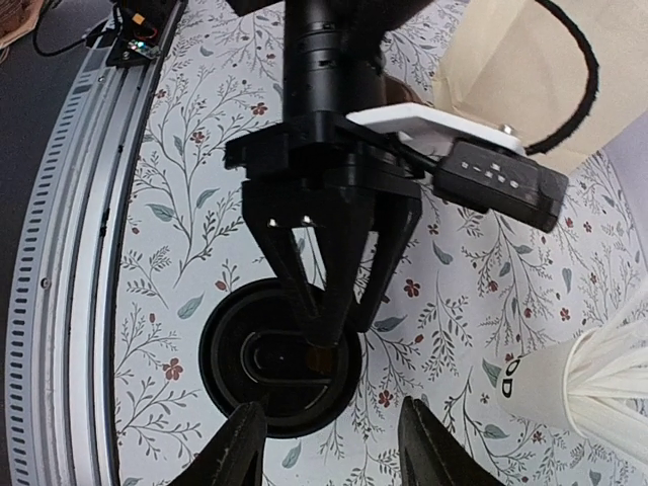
**Estimate the distance from the camera to pixel (x=287, y=191). A rough figure will do.**
149 mm.

**What's the depth of pixel (x=103, y=70) in this frame? A rough figure will do.**
369 mm.

**From the camera, how far is pixel (x=327, y=86)? A rough figure will do.**
154 mm.

**Which lies at a shorter distance from the camera: pixel (x=259, y=57) or pixel (x=123, y=209)?**
Pixel (x=123, y=209).

**What distance is there between pixel (x=103, y=70) and pixel (x=327, y=86)? A rough figure will do.**
409 mm.

**How much distance separates the camera from pixel (x=100, y=101)? A rough figure will do.**
350 mm.

